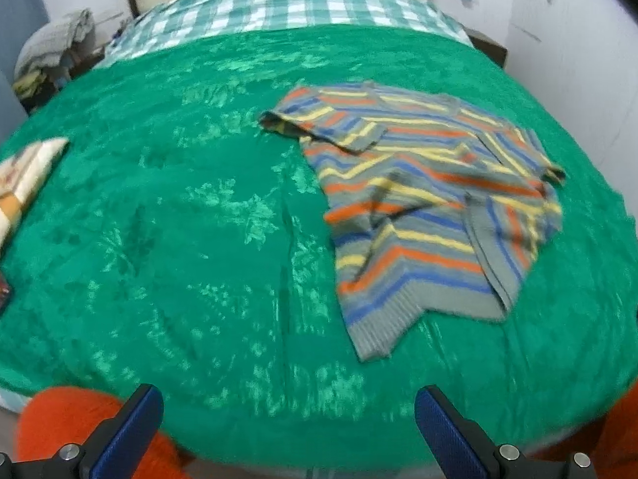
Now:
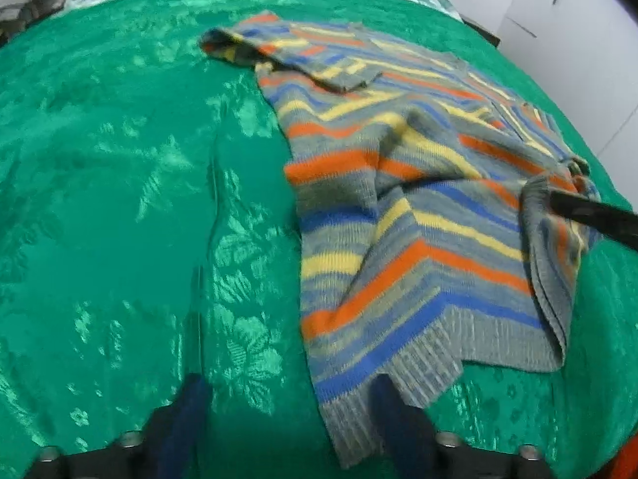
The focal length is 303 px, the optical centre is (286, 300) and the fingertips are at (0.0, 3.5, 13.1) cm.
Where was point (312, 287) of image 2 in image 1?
[341, 272]
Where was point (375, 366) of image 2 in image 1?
[373, 308]
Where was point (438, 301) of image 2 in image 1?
[407, 277]
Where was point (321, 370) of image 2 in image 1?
[347, 310]
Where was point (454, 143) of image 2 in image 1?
[425, 185]
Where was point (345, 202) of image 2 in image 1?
[355, 230]
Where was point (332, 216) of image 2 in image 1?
[349, 238]
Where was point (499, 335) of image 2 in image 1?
[453, 296]
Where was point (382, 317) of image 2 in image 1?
[378, 285]
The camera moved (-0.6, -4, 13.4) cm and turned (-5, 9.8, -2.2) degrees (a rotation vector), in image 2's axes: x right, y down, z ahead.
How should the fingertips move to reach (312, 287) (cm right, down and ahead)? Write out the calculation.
Same point in image 1: (341, 272)
Lens distortion: small
Without the rotation = (341, 272) rotated by (5, -9.8, 2.2) degrees = (290, 247)
Shift in y = 247 - 287 = -40 px
Pixels from centre = 247 - 300 = -53 px
Depth = (focal length · move down - pixels from centre · move ahead) / shift = (303 · (-4) - (-53) · 13.4) / (-40) = (-1212 - (-710.2)) / (-40) = -501.8 / (-40) = 12.5 cm
Right of the camera = (x - centre x) · depth / focal length = (312 - 286) · 12.5 / 303 = 1.1 cm
Down from the camera = (y - centre y) · depth / focal length = (287 - 300) · 12.5 / 303 = -0.5 cm
From the fingertips = (right, down, depth) - fingertips = (1.1, -0.5, 12.5) - (0.0, 3.5, 13.1) = (1.1, -4.0, -0.6) cm
Between the fingers? no
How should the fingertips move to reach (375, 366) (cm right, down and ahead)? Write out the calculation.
Same point in image 1: (373, 308)
Lens distortion: small
Without the rotation = (373, 308) rotated by (5, -9.8, 2.2) degrees = (319, 284)
Shift in y = 284 - 366 = -82 px
Pixels from centre = 284 - 300 = -16 px
Depth = (focal length · move down - pixels from centre · move ahead) / shift = (303 · (-4) - (-16) · 13.4) / (-82) = (-1212 - (-214.4)) / (-82) = -997.6 / (-82) = 12.2 cm
Right of the camera ≈ 3.7 cm
Down from the camera ≈ 2.8 cm
From the fingertips = (right, down, depth) - fingertips = (3.7, 2.8, 12.2) - (0.0, 3.5, 13.1) = (3.7, -0.7, -0.9) cm
Between the fingers? maybe
